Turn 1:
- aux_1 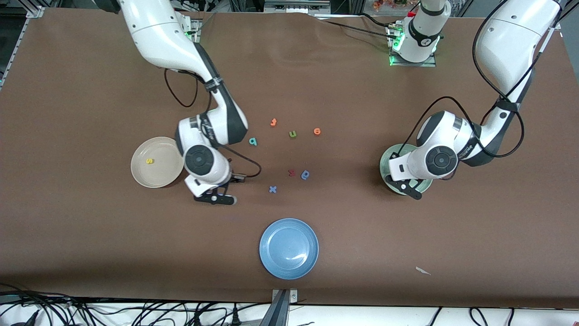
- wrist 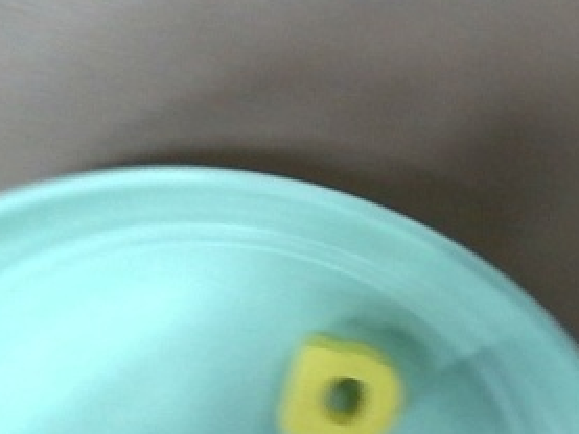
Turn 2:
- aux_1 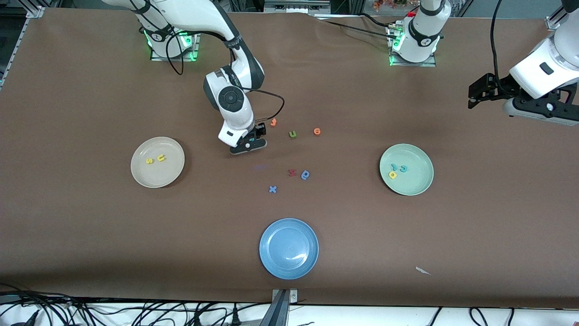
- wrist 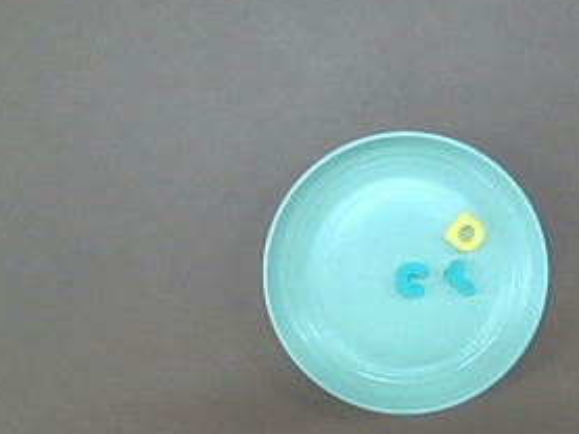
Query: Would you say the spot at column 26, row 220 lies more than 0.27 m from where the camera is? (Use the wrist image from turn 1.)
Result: No
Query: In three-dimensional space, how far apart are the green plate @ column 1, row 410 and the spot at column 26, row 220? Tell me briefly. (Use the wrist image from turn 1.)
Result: ~0.053 m
